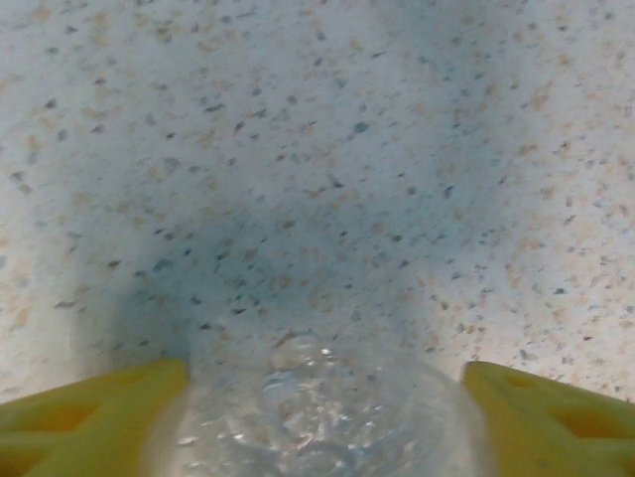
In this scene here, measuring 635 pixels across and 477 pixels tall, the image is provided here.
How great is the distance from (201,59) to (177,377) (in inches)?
2.94

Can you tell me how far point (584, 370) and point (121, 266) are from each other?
0.519 ft

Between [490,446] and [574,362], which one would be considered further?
[574,362]

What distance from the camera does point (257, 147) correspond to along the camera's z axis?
0.10m

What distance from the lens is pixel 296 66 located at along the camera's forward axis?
9.9 cm

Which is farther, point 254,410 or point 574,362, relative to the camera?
point 574,362

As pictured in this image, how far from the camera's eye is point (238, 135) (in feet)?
0.31

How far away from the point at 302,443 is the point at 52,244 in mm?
82

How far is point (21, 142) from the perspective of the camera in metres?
0.08

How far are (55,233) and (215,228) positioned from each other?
3.5cm

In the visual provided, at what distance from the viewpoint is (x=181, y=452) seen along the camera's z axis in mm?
98

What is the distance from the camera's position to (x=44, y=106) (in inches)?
3.26

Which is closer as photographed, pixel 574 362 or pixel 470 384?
pixel 470 384

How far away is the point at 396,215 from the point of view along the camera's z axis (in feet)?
0.36

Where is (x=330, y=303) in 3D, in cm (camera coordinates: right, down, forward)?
(0.4, 1.8, 10.7)

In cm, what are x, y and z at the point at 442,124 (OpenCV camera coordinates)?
(3.7, -3.3, 11.3)

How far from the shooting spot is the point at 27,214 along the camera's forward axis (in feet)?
0.27

